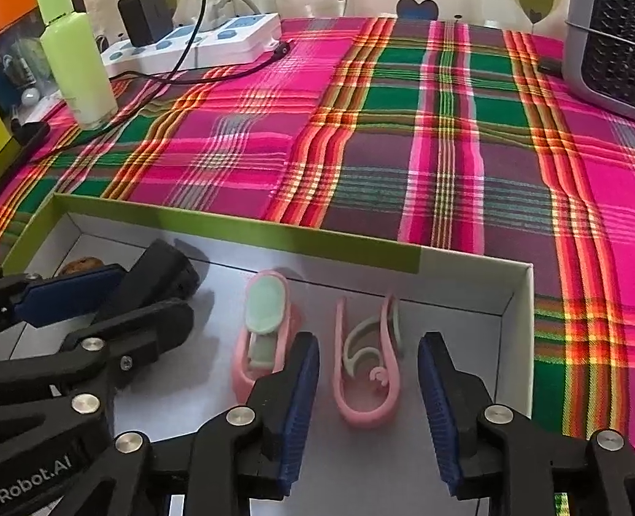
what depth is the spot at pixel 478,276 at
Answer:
about 11.9 centimetres
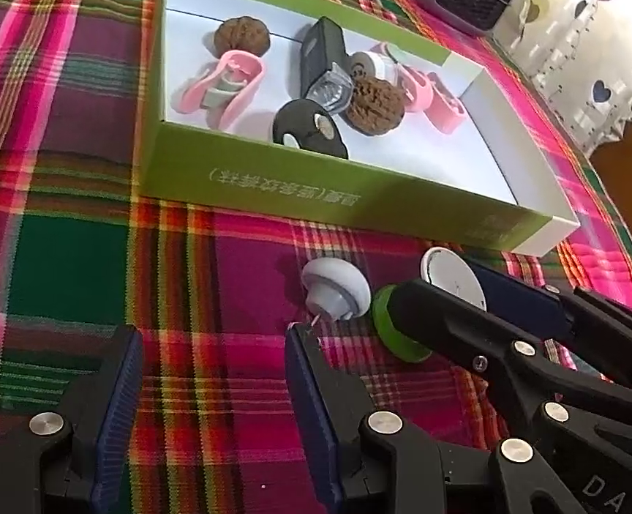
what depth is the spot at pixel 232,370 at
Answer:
about 13.5 centimetres
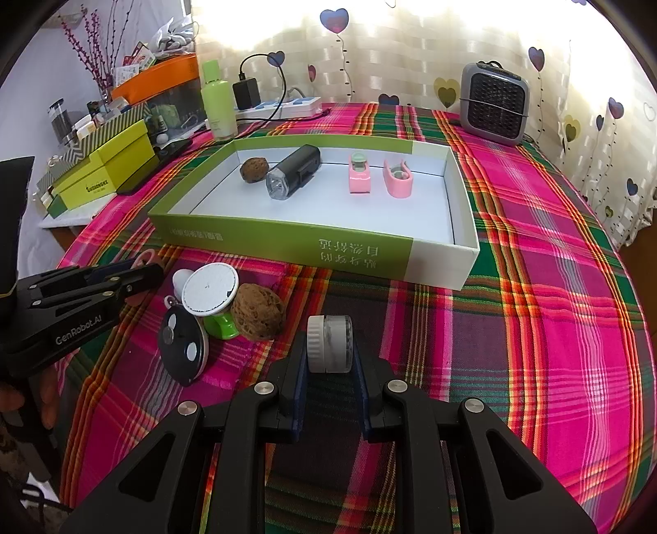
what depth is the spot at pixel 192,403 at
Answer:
about 6.6 centimetres
